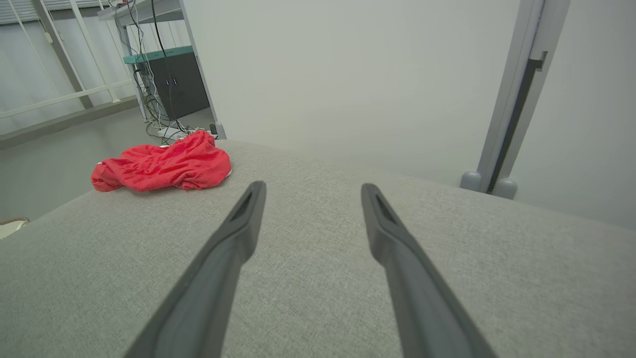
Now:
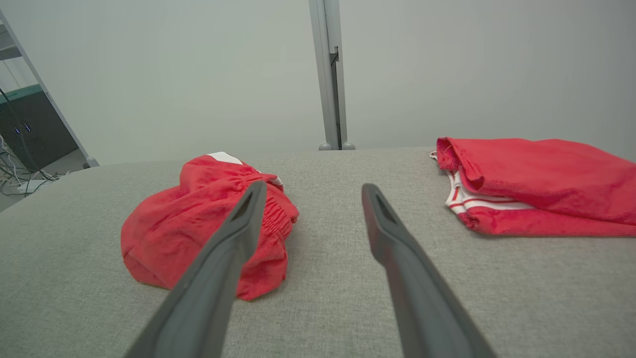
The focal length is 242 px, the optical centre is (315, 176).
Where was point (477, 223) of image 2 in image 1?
out of view
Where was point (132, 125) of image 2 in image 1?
[262, 100]
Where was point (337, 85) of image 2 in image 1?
[525, 101]
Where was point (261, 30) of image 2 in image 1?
[440, 15]
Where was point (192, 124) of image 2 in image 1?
[320, 112]
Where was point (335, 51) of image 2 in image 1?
[540, 58]
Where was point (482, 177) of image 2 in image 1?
out of view
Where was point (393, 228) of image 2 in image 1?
on the gripper
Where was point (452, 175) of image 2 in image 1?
out of view
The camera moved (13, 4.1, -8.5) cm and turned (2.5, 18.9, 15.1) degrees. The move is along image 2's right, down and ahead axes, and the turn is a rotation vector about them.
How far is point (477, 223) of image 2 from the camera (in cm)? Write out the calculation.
In image 1: out of view, so can't triangulate
Depth by eye ≈ 21.6 cm
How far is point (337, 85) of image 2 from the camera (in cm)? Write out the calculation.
In image 1: (525, 101)
Lens distortion: too large to triangulate
Depth by eye ≈ 63.4 cm
